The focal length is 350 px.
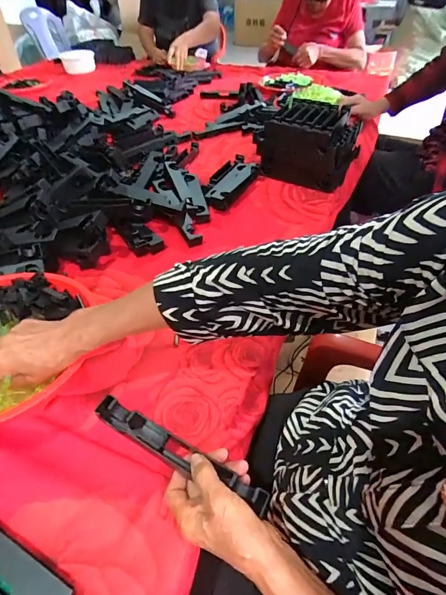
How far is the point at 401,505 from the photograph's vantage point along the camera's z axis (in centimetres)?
24.3

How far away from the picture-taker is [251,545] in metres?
0.28

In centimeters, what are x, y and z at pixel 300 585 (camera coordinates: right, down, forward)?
(6.2, 23.0, 27.7)

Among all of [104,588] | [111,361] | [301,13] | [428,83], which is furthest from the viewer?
[301,13]

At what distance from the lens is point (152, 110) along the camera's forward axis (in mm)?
1163

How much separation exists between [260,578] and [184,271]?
280 millimetres

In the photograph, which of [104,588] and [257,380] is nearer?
[104,588]

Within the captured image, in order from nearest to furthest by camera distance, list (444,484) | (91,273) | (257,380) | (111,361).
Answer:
(444,484)
(111,361)
(257,380)
(91,273)

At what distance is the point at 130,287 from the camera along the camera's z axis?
0.62m

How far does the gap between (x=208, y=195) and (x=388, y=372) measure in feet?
2.02

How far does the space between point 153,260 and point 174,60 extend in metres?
1.50

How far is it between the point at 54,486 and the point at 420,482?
342 millimetres

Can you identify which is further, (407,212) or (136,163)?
(136,163)

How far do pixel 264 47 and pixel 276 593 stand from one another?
200.3 cm

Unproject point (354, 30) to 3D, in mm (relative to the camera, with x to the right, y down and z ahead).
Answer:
(613, -1239, 1612)

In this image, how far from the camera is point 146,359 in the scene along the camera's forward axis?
49.4cm

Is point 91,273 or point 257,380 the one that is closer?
point 257,380

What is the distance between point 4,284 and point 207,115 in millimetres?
1056

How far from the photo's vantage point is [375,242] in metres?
0.28

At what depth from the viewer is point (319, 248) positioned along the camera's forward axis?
0.31 meters

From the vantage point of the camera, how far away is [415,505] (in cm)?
23.6

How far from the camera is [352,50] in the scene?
1.63m

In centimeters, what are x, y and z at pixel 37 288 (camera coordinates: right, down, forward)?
(-27.0, -1.3, 50.4)
